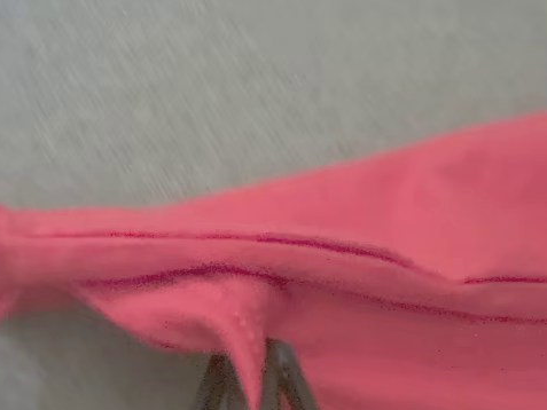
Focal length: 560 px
Relative to the spot at pixel (270, 200), the spot at pixel (372, 123) is further back by 0.049 metres.
The vector from the spot at pixel (299, 182) to the spot at pixel (176, 2) has a length of 0.103 metres.
The camera is separated from the spot at pixel (52, 379) by 0.111 metres.
The spot at pixel (32, 22) has a depth from the camera of 0.191 metres.
